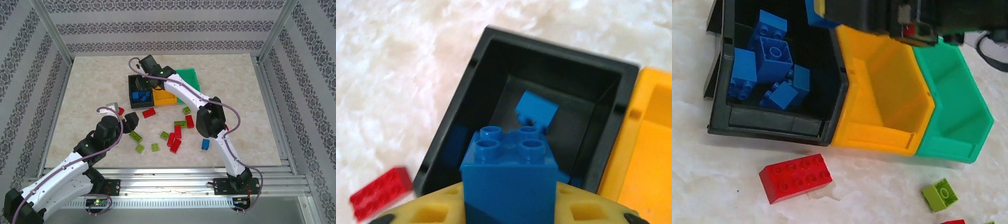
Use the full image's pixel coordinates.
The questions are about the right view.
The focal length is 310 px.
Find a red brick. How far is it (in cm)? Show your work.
Pixel: (797, 177)
Endpoints: (763, 186), (826, 166)
Size in pixels = √((826 - 763)² + (186 - 166)²) = 66 px
True size ≈ 6.6 cm
Distance from the camera = focal length · true size / size in pixels = 310 · 6.6 / 66 = 31.0 cm
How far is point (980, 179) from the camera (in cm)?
47.8
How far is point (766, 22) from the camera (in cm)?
32.5
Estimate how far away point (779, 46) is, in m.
0.34
